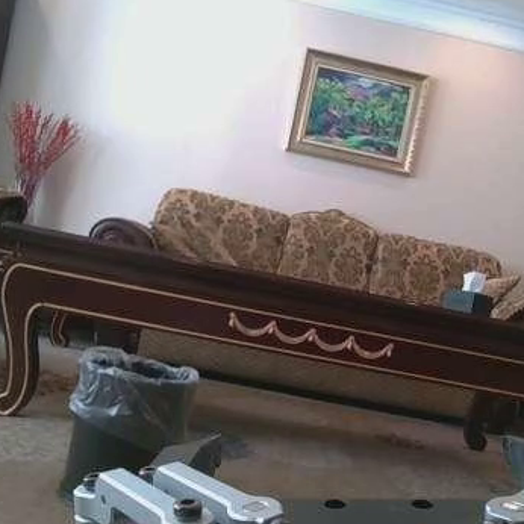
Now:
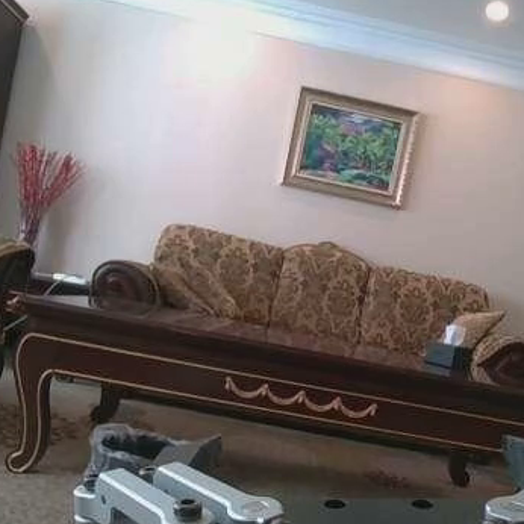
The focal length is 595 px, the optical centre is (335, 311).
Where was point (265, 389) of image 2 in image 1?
[273, 327]
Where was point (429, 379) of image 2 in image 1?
[451, 316]
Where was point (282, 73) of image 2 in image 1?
[287, 35]
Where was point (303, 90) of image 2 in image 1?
[309, 52]
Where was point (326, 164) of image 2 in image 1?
[332, 129]
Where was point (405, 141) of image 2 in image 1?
[414, 106]
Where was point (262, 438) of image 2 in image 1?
[267, 401]
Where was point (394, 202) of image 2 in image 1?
[403, 169]
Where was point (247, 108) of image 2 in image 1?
[251, 71]
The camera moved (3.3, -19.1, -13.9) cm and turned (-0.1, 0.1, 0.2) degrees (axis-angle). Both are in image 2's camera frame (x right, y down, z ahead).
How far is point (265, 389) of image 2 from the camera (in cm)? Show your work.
In image 1: (273, 327)
Lens distortion: small
Without the rotation = (273, 327) rotated by (0.1, -0.1, -0.2) degrees = (272, 326)
Shift in y = 326 − 389 = -63 px
Pixels from centre = 326 − 311 = 15 px
Depth = (focal length × move down − pixels from centre × move ahead) / shift = (595 × (-19.1) − 15 × (-13.9)) / (-63) = (-11364.5 − (-208.5)) / (-63) = -11156 / (-63) = 177.1 cm
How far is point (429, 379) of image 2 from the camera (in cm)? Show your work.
In image 1: (451, 316)
Lens distortion: small
Without the rotation = (451, 316) rotated by (0.1, -0.1, -0.2) degrees = (450, 315)
Shift in y = 315 − 379 = -64 px
Pixels from centre = 315 − 311 = 4 px
Depth = (focal length × move down − pixels from centre × move ahead) / shift = (595 × (-19.1) − 4 × (-13.9)) / (-64) = (-11364.5 − (-55.6)) / (-64) = -11308.9 / (-64) = 176.7 cm
